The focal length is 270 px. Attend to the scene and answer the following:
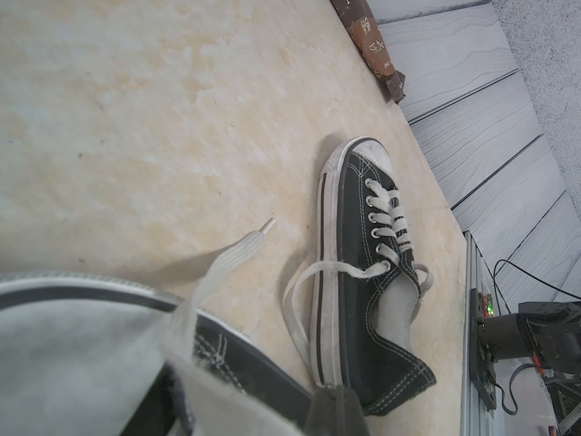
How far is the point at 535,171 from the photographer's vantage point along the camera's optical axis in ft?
1.735

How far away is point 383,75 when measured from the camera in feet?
1.609

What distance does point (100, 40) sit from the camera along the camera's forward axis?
6.42 inches

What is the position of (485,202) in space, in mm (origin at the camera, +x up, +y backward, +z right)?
(34, -598, 461)

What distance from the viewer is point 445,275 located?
0.406 metres

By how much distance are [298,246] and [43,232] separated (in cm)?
13.3

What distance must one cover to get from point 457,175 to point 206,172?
624 millimetres

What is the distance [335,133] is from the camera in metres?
0.314

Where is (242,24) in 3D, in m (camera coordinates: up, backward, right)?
(0.158, -0.262, -0.039)

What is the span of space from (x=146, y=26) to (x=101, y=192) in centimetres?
11.1

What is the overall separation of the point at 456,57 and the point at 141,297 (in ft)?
2.188

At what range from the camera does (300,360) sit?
169 mm

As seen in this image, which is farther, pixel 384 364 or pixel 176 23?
pixel 176 23

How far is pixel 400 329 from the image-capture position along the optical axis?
0.184 metres

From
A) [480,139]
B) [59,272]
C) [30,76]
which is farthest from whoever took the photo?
[480,139]

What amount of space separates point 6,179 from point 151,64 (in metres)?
0.097

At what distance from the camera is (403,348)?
0.177m

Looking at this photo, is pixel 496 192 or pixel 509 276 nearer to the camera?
pixel 496 192

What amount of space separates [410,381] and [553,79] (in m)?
0.626

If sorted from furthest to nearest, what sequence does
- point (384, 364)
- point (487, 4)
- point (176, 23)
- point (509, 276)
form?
point (509, 276)
point (487, 4)
point (176, 23)
point (384, 364)

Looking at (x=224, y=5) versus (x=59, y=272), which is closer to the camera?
(x=59, y=272)

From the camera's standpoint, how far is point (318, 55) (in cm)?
35.6

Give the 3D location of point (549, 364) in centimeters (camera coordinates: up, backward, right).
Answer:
(-18.6, -31.9, 35.4)
